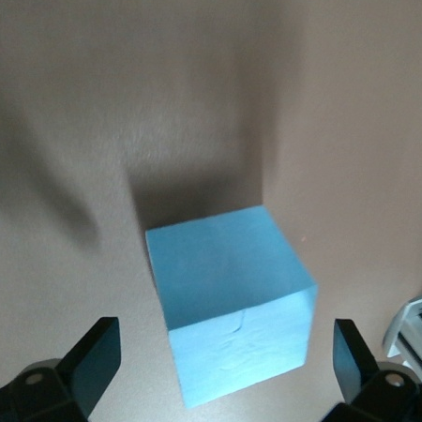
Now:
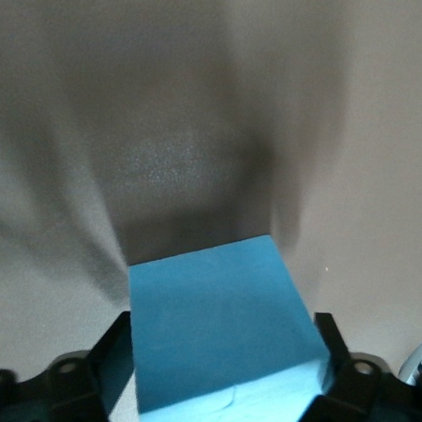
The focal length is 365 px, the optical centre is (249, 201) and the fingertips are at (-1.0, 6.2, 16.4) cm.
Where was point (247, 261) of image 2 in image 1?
[245, 224]
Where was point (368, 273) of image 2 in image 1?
[341, 242]
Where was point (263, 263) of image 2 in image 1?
[258, 226]
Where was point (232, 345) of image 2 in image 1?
[239, 282]
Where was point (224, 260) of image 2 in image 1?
[226, 224]
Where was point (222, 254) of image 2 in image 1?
[224, 220]
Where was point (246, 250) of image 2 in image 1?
[243, 217]
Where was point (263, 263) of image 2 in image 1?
[259, 225]
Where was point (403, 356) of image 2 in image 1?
[384, 323]
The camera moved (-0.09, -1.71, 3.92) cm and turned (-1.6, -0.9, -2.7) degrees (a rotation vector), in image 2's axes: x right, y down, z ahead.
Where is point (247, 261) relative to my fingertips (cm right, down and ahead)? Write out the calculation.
Same point in image 1: (245, 224)
Lens distortion: small
With the camera's turn undone = (245, 224) rotated by (1.6, 0.9, 2.7) degrees = (250, 214)
Disparity in y = 214 − 261 = -47 px
Pixels from centre = 214 − 201 = 13 px
Depth = (focal length × move down − pixels from centre × move ahead) ÷ disparity = (365 × (-1.71) − 13 × 3.92) ÷ (-47) = (-624.15 − 50.96) ÷ (-47) = -675.11 ÷ (-47) = 14.4 cm
Right of the camera = (x − centre x) × depth ÷ focal length = (247 − 249) × 14.4 ÷ 365 = -0.1 cm
Down from the camera = (y − centre y) × depth ÷ focal length = (261 − 201) × 14.4 ÷ 365 = 2.4 cm
From the fingertips = (right, down, depth) − fingertips = (-0.1, 2.4, 14.4) − (-1.0, 6.2, 16.4) = (0.9, -3.8, -2.0) cm
Between the fingers? no
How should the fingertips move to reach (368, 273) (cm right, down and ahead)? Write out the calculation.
Same point in image 1: (341, 242)
Lens distortion: small
With the camera's turn undone = (341, 242) rotated by (1.6, 0.9, 2.7) degrees = (345, 236)
Disparity in y = 236 − 273 = -37 px
Pixels from centre = 236 − 201 = 35 px
Depth = (focal length × move down − pixels from centre × move ahead) ÷ disparity = (365 × (-1.71) − 35 × 3.92) ÷ (-37) = (-624.15 − 137.2) ÷ (-37) = -761.35 ÷ (-37) = 20.6 cm
Right of the camera = (x − centre x) × depth ÷ focal length = (368 − 249) × 20.6 ÷ 365 = 6.7 cm
Down from the camera = (y − centre y) × depth ÷ focal length = (273 − 201) × 20.6 ÷ 365 = 4.1 cm
From the fingertips = (right, down, depth) − fingertips = (6.7, 4.1, 20.6) − (-1.0, 6.2, 16.4) = (7.7, -2.1, 4.2) cm
Between the fingers? no
